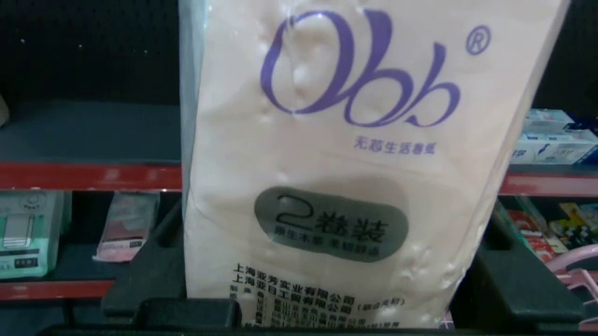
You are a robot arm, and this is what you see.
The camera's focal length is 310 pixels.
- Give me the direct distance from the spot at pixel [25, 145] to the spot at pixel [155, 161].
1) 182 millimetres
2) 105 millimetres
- 1
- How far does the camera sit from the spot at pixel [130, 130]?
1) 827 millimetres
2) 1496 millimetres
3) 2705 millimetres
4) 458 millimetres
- 4
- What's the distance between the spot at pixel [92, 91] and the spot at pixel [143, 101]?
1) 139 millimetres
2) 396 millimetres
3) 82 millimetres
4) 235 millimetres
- 3
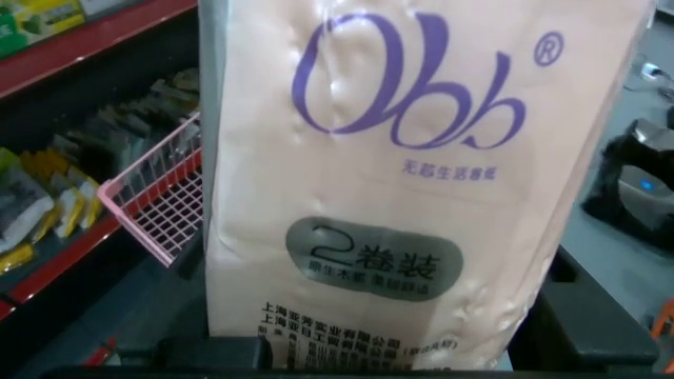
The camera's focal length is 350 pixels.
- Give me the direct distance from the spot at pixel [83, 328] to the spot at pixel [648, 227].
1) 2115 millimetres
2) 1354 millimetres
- 1
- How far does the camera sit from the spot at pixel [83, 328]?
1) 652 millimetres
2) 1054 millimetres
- 2
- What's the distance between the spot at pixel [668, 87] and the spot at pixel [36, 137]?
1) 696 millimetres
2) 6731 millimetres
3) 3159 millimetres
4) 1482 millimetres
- 3
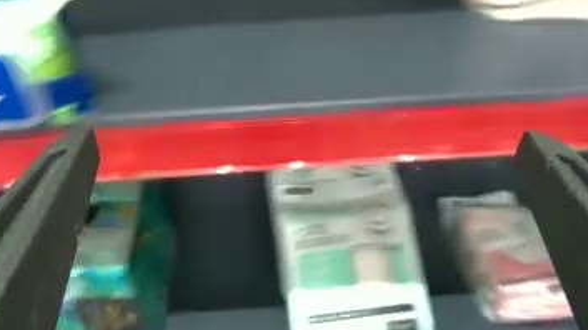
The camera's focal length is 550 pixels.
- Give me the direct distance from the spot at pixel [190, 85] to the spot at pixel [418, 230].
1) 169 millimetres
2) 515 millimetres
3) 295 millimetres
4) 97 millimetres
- 2
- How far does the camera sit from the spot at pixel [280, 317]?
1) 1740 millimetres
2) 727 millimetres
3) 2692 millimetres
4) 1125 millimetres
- 2
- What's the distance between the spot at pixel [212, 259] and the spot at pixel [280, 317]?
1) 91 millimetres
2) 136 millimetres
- 2
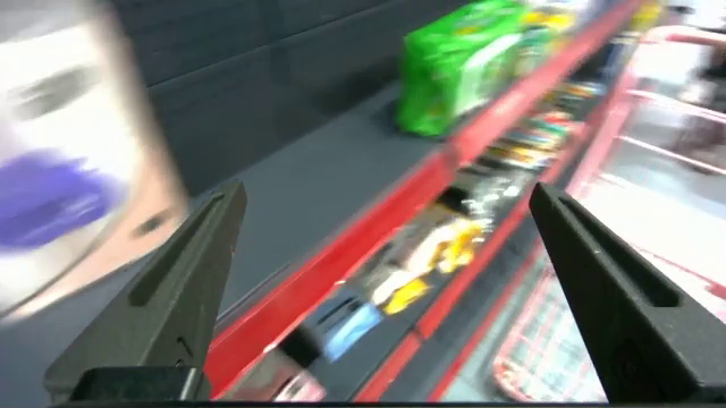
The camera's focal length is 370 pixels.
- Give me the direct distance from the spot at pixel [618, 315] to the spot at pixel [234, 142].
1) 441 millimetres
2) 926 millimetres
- 1
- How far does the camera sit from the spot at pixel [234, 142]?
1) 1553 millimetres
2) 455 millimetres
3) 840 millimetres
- 2
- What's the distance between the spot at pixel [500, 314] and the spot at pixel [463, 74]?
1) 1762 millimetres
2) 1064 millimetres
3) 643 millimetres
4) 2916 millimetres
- 2
